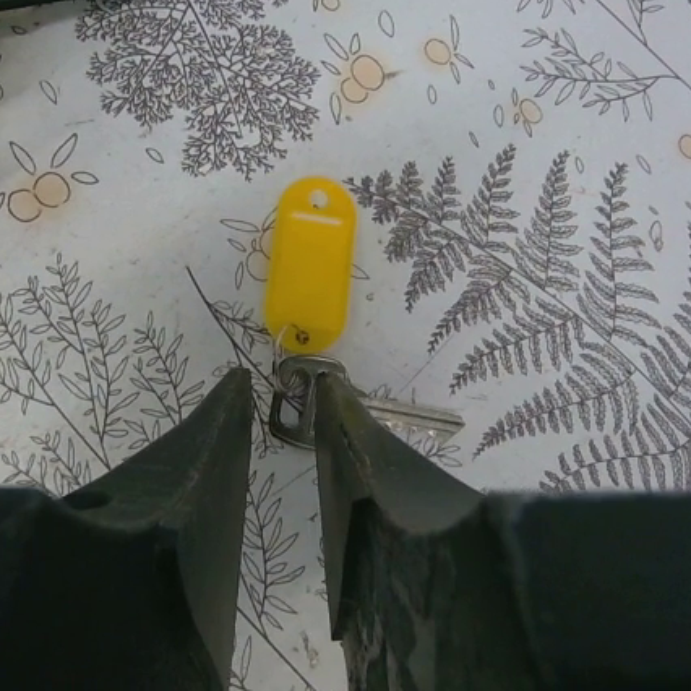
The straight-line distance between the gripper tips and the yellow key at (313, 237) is 4 cm.
